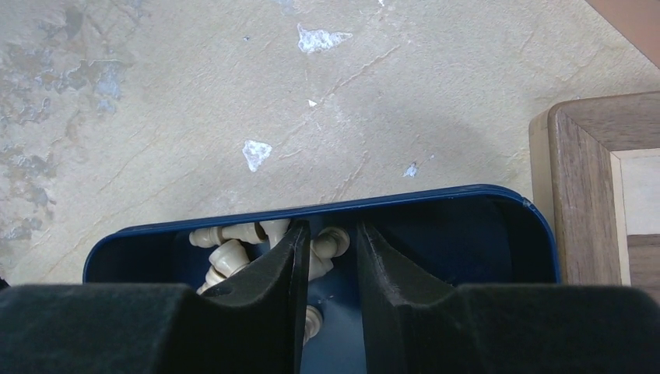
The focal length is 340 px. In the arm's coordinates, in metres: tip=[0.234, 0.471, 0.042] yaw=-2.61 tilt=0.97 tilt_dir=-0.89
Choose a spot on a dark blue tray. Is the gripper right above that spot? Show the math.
Dark blue tray: at (471, 230)
Going straight down, the gripper lands at: (342, 225)
Error right in the image ~ 0.062 m
Error up in the image ~ -0.003 m
Image right, in the arm's axes = (cos(yaw), sin(yaw)) = (cos(-2.61), sin(-2.61)) = (-0.862, -0.507)
Image up, in the arm's axes = (-sin(yaw), cos(yaw)) = (0.507, -0.862)
Move = error right * image right + error up * image up = 0.062 * (-0.862, -0.507) + (-0.003) * (0.507, -0.862) = (-0.055, -0.029) m
Goal = tip + move = (0.234, 0.471) + (-0.055, -0.029) = (0.179, 0.442) m
Distance to move = sqrt((-0.055)**2 + (-0.029)**2) = 0.062 m
Lined up (within 0.02 m)? 0.062 >= 0.02, so no
